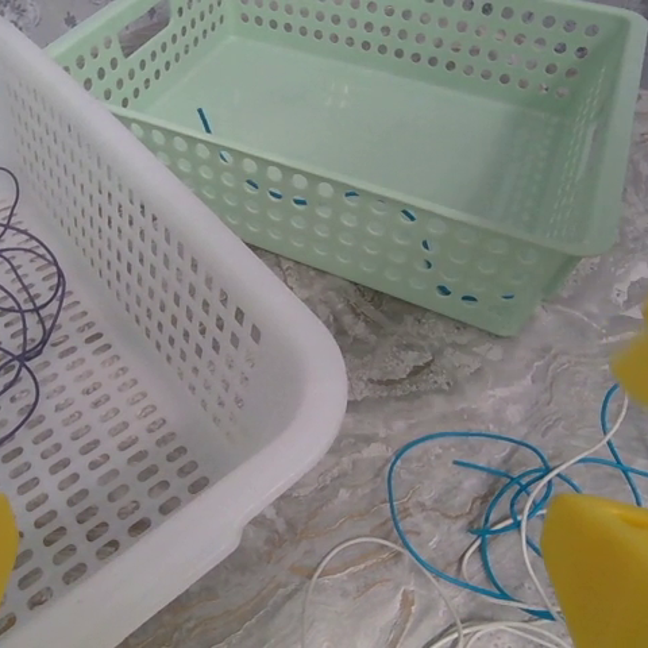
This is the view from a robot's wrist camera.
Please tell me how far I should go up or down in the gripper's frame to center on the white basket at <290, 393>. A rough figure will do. Down: 0.03 metres
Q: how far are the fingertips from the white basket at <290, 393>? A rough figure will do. About 0.09 metres
